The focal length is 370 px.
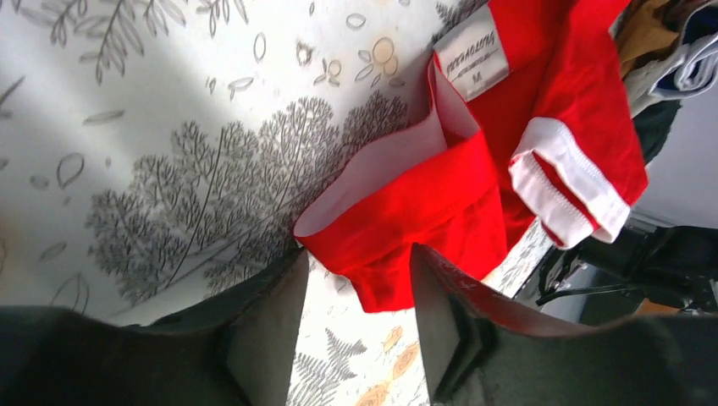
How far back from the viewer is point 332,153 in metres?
0.144

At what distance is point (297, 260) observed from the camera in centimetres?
12.9

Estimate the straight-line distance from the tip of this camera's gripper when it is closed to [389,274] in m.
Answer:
0.019

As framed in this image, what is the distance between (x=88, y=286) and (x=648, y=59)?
41.6 centimetres

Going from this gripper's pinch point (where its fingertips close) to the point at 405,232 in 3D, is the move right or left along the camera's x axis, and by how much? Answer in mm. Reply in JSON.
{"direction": "right", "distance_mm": 20}

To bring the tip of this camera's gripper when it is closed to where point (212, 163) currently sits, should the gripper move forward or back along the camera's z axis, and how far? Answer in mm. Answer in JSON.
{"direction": "back", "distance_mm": 37}

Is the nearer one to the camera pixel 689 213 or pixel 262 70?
pixel 262 70

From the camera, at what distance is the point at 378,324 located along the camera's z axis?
0.719 ft

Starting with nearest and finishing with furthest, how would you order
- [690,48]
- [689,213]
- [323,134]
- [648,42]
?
[323,134] < [648,42] < [690,48] < [689,213]

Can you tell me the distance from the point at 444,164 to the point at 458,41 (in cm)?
6.3

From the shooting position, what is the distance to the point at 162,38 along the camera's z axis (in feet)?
0.299

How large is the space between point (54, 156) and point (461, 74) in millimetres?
153

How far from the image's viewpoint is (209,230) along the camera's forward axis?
120 mm

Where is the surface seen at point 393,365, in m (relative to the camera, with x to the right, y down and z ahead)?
(0.023, 0.112, 0.256)

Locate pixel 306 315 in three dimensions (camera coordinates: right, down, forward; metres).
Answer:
(-0.025, 0.051, 0.170)

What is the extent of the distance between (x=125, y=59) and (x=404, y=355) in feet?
0.793

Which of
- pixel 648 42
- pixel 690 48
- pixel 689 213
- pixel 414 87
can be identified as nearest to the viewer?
pixel 414 87

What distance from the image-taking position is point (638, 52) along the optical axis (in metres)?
0.302

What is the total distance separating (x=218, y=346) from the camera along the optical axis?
5.9cm

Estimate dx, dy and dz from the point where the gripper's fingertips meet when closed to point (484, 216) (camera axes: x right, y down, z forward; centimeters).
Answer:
(5.6, -1.4, 0.8)

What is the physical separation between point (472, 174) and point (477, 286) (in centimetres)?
5.8

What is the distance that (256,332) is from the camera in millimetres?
80

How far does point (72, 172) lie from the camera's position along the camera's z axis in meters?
0.089

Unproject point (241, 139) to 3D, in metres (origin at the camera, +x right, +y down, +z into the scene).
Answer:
(-0.038, -0.021, 0.116)

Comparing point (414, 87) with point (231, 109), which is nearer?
point (231, 109)

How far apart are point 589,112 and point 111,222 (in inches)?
8.57
